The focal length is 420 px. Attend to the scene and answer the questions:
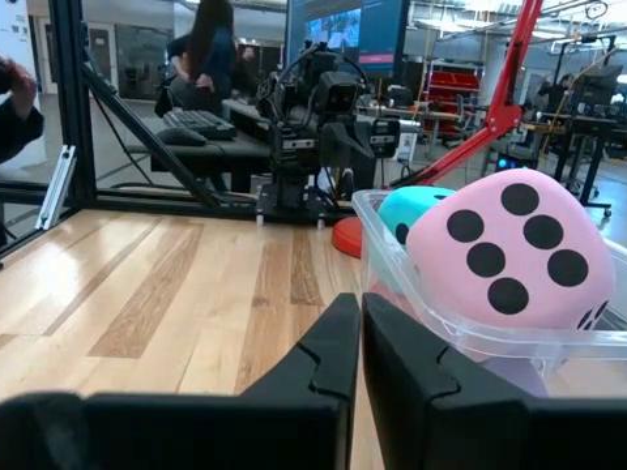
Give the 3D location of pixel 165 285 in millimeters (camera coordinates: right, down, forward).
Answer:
(-176, 60, 508)

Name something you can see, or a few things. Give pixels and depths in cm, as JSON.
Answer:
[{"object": "bin", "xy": [528, 342], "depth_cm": 16.9}]

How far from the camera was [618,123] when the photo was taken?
388.3cm

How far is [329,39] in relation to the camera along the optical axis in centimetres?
122.0

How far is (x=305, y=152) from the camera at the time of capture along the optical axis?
1.889 feet

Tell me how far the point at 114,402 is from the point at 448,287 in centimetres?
19.2

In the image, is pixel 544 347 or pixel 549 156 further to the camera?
pixel 549 156

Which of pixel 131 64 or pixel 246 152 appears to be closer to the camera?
pixel 246 152

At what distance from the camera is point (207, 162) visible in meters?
1.019

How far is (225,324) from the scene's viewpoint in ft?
1.446

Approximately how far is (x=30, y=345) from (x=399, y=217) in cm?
34.2

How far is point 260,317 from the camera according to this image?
0.461 m

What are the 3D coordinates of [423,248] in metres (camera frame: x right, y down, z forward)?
(0.057, 0.007, 0.220)

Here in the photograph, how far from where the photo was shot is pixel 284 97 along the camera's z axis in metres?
0.624

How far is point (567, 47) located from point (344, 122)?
5238 mm

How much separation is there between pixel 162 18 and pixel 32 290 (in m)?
4.868

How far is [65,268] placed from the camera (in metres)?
0.524

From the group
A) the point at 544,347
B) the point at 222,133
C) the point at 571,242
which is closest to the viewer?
the point at 544,347
